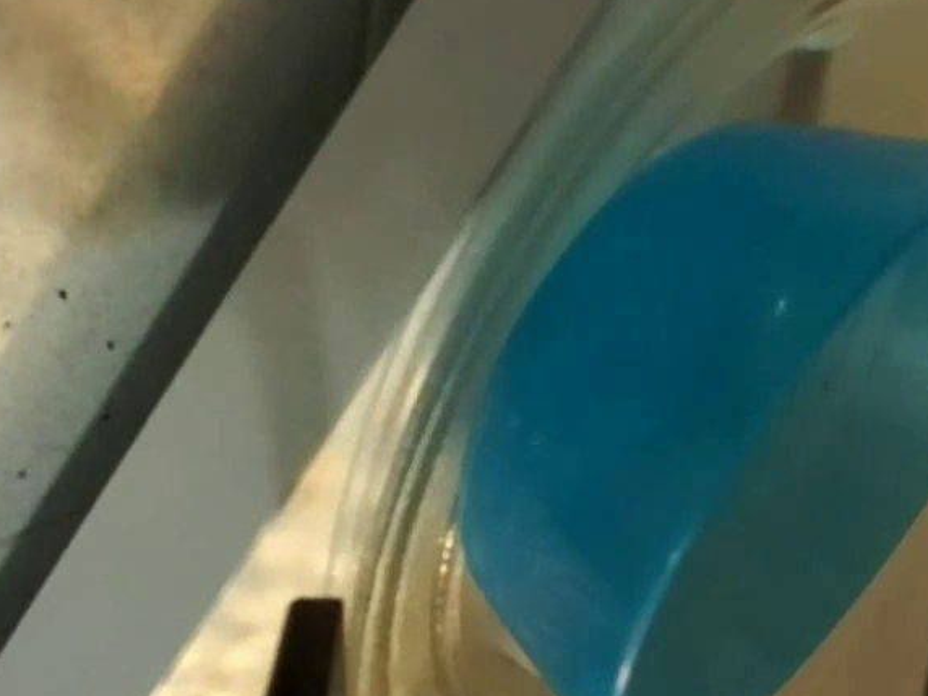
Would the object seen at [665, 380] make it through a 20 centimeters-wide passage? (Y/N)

Y

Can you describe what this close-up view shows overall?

A smooth, curved, shiny object sits on the right, beside or inside something clear with rounded, ridged edges. A pale, flat strip runs diagonally across the left half, with a dark band along it. Warm light falls on parts of the surfaces, and a small dark piece pokes in at the bottom.

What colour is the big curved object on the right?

It is blue.

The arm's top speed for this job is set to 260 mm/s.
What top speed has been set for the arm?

260 mm/s.

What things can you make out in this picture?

I can see a glossy curved object, a clear rim that looks like glass or plastic, a pale diagonal strip, a speckled light surface and a small dark piece at the bottom.

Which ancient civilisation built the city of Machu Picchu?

The Inca built Machu Picchu in the 15th century.

